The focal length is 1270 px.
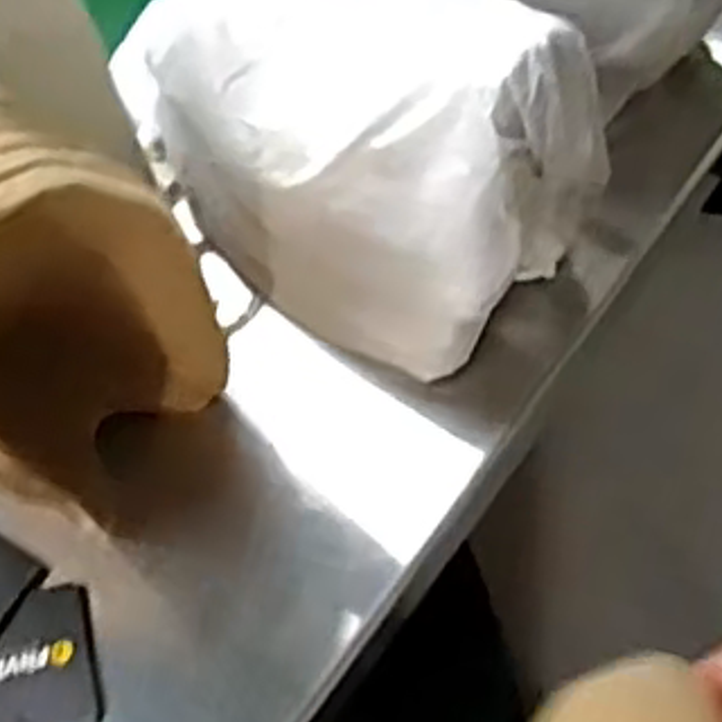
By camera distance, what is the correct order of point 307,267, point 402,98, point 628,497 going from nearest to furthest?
1. point 402,98
2. point 307,267
3. point 628,497

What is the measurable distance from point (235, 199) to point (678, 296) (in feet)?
1.143

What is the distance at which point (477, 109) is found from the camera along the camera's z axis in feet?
1.279

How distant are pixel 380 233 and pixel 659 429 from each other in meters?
0.339

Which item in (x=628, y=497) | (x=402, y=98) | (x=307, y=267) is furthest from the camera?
(x=628, y=497)

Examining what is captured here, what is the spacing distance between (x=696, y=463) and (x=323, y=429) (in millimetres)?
220

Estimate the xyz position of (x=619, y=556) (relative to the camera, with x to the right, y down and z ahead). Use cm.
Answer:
(14.4, 10.9, 70.3)

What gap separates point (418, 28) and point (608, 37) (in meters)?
0.084

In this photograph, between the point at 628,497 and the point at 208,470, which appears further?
the point at 628,497

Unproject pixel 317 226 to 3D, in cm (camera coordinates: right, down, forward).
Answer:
(-1.5, -4.7, 44.5)

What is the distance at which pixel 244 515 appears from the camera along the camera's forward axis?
1.541 ft

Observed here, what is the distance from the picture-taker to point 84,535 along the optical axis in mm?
467

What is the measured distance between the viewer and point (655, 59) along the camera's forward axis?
469 millimetres

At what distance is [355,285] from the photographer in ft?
1.493

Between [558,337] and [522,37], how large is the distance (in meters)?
0.155

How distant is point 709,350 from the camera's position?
0.720m

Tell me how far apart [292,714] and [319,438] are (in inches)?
13.59

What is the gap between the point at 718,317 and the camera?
723mm

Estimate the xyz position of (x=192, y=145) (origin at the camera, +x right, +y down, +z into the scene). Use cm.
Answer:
(-6.4, -8.1, 48.3)

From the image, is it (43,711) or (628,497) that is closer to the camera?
(43,711)

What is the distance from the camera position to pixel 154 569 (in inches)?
18.20

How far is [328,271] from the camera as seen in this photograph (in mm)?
458

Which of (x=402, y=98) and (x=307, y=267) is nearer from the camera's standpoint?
(x=402, y=98)
